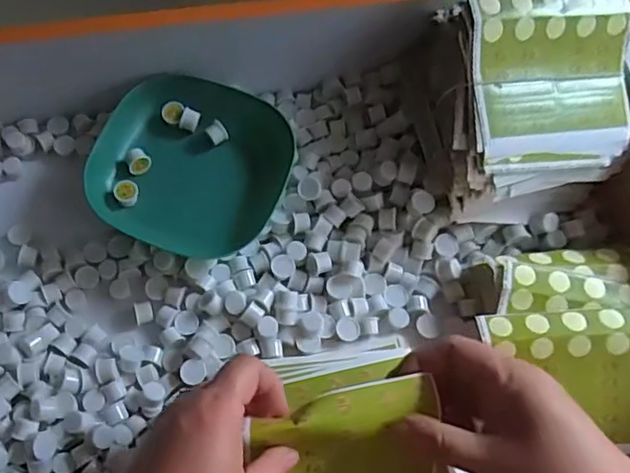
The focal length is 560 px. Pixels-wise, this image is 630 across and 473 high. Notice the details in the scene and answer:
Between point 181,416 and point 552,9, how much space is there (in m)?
0.344

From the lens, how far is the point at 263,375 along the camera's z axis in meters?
0.305

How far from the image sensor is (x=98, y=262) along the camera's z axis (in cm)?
39.6

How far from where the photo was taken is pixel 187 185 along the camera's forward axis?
0.416 m

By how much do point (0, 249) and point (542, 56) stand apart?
401 millimetres

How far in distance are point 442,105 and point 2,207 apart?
34.0 cm

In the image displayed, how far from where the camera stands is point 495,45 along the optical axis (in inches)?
15.36

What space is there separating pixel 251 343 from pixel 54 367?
138mm

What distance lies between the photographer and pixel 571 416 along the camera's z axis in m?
0.302

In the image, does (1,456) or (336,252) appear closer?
(1,456)

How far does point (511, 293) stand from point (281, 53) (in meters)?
0.264

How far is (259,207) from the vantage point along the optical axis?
394mm

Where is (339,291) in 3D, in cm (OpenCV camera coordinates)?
(1.5, 4.0, 40.8)

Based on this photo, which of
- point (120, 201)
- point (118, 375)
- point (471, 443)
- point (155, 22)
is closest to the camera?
point (471, 443)

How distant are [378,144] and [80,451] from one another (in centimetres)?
31.7

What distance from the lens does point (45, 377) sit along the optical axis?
0.357 metres

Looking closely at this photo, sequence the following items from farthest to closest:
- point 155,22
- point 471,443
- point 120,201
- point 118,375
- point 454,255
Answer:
point 155,22
point 454,255
point 120,201
point 118,375
point 471,443

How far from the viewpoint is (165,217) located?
0.396m

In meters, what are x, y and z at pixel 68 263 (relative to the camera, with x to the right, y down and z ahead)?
(-0.183, 0.020, 0.391)

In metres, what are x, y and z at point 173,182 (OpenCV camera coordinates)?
(-0.109, -0.041, 0.414)

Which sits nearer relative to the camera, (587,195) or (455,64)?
(455,64)

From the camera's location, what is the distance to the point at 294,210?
0.428 metres

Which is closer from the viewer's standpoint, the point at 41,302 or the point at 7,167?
the point at 41,302
